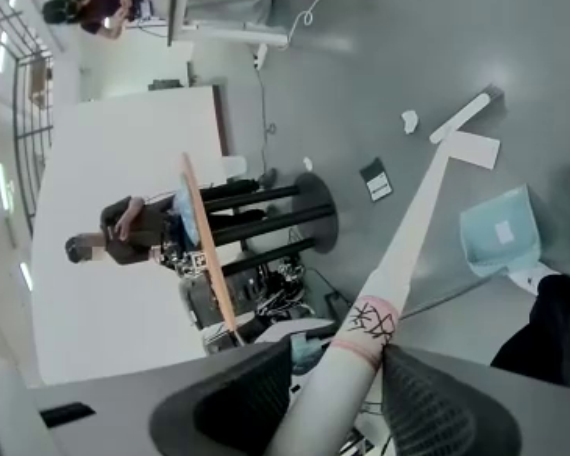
Given 9 ft, is the point at column 235, row 30 nearer the camera than that?
Yep.
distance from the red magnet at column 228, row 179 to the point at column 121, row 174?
Not in this picture.
